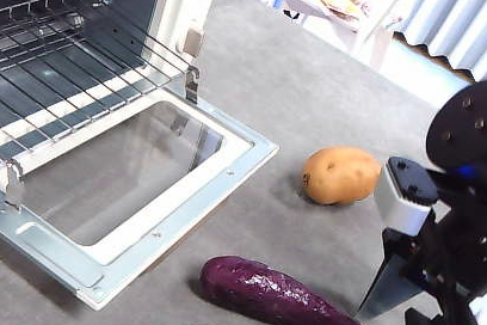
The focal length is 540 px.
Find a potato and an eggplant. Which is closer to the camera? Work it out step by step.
Potato: pixel (340, 175), depth ≈ 56.8 cm
Eggplant: pixel (238, 283), depth ≈ 44.1 cm
Comparison: 44.1 < 56.8
Closer to the camera: eggplant
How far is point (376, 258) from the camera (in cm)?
56.8
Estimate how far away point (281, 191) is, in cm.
59.4
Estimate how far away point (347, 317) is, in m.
0.459
